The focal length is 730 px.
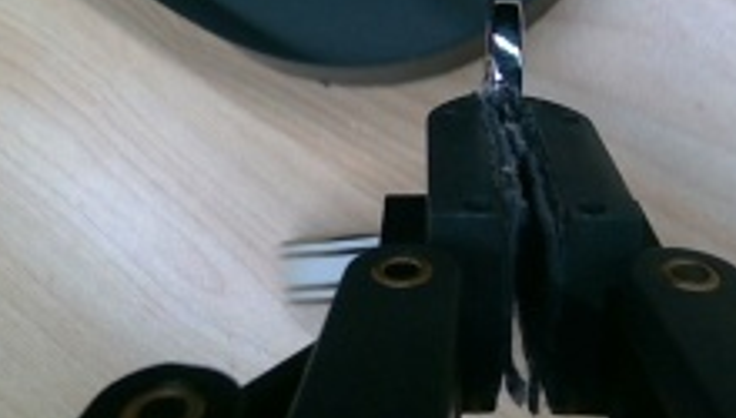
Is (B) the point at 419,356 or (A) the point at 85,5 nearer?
(B) the point at 419,356

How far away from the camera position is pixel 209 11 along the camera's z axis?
0.736ft

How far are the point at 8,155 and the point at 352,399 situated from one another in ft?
0.697

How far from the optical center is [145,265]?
229mm

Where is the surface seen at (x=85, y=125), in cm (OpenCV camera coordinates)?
(-8.7, -2.7, 23.4)

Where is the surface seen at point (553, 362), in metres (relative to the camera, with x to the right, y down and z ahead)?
(0.021, 0.017, 0.081)

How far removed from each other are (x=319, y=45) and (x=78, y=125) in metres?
0.080

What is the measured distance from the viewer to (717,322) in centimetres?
6.5

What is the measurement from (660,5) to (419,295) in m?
0.166

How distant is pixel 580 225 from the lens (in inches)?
3.06

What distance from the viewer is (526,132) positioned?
104 mm

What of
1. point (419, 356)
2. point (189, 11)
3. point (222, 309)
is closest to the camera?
point (419, 356)

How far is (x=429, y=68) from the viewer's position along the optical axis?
198 mm

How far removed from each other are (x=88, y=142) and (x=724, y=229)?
0.191 metres

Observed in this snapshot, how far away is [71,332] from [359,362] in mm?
192

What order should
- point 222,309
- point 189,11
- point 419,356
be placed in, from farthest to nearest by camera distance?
1. point 222,309
2. point 189,11
3. point 419,356

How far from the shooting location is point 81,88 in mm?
234

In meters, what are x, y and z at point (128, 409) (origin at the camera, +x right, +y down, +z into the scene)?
(-0.019, 0.016, 0.063)

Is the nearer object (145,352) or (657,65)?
(657,65)

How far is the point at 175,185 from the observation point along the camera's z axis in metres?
0.228

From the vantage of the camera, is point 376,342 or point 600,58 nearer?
point 376,342

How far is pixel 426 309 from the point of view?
7.0cm
